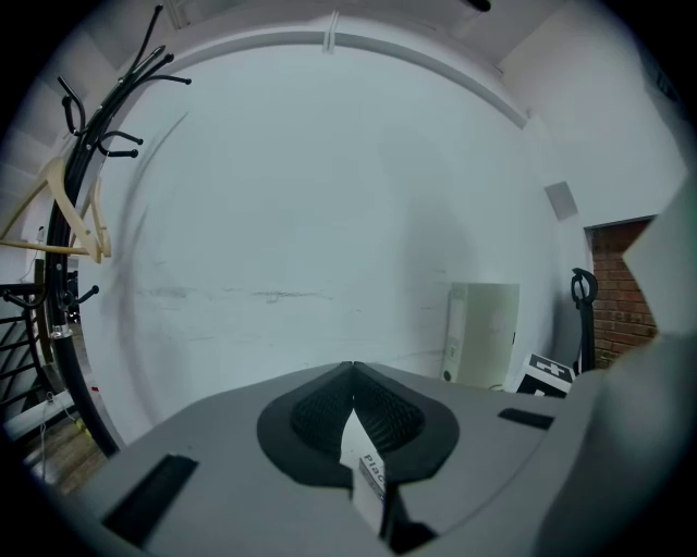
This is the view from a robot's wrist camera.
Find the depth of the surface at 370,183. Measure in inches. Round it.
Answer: Approx. 14 inches.
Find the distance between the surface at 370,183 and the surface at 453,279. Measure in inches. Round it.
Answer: Approx. 12 inches.
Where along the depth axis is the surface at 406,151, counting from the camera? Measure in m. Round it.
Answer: Approx. 0.36 metres.
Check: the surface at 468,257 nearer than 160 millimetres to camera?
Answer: No.
